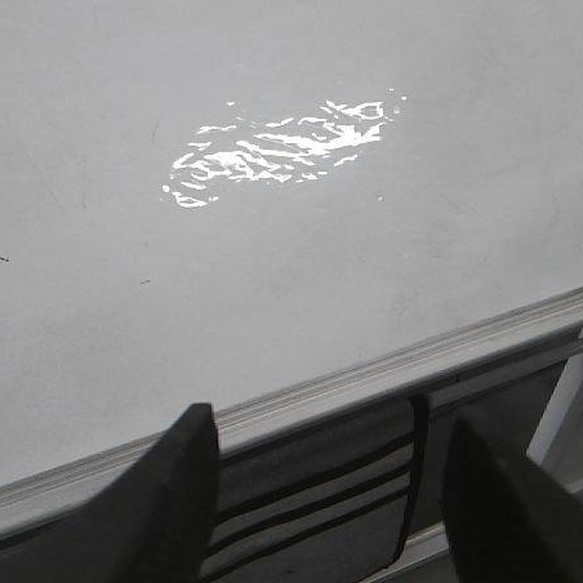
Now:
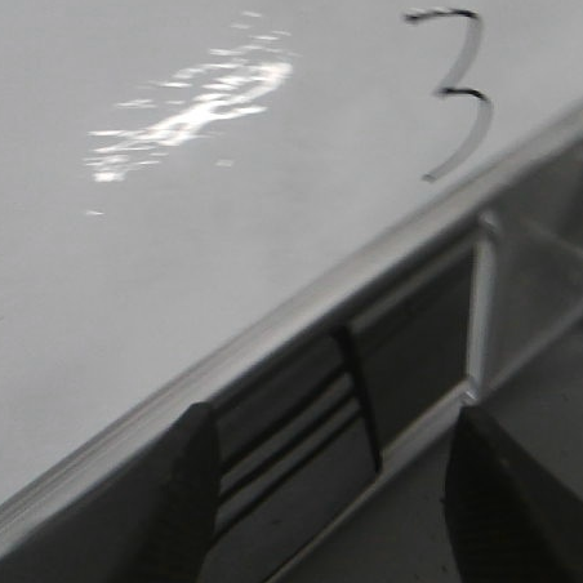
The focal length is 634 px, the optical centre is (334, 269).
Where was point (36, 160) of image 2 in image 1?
[227, 153]
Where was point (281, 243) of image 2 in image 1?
[410, 292]
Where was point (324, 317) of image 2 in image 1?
[428, 376]
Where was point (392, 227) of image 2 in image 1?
[515, 309]
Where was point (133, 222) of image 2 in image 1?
[288, 232]
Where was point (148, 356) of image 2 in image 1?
[261, 360]
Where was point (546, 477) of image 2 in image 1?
on the gripper
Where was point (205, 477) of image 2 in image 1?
on the gripper
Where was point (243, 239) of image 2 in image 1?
[377, 277]
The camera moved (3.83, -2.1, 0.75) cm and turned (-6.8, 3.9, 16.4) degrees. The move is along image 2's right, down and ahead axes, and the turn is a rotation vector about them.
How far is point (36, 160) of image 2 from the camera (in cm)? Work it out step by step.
Same point in image 1: (227, 153)
Lens distortion: small
Corrected for the turn = (227, 153) rotated by (6.8, -3.9, -16.4) degrees = (138, 115)
Parallax in x = 138 - 36 = 102 px
Pixels from centre = 138 - 334 = -196 px
Depth = (focal length * move right - pixels from centre * move ahead) / parallax = (634 * 3.83 - (-196) * 0.75) / 102 = (2428.22 - (-147)) / 102 = 2575.22 / 102 = 25.2 cm
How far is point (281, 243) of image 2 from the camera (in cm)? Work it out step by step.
Same point in image 1: (410, 292)
Lens distortion: small
Corrected for the turn = (410, 292) rotated by (6.8, -3.9, -16.4) degrees = (360, 201)
Parallax in x = 360 - 281 = 79 px
Pixels from centre = 360 - 334 = 26 px
Depth = (focal length * move right - pixels from centre * move ahead) / parallax = (634 * 3.83 - 26 * 0.75) / 79 = (2428.22 - 19.5) / 79 = 2408.72 / 79 = 30.5 cm
